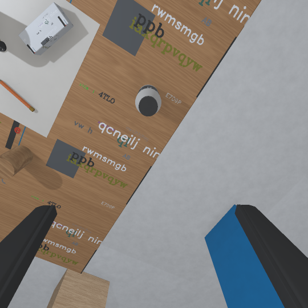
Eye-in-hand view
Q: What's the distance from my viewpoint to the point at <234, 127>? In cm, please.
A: Around 133.6 cm.
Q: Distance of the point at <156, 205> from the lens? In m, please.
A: Around 1.559 m.
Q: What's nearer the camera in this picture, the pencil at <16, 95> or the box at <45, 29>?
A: The box.
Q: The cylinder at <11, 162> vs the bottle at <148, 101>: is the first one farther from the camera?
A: Yes.
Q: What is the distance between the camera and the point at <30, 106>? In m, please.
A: Around 0.442 m.
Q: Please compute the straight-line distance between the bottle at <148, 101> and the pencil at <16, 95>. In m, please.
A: Around 0.315 m.
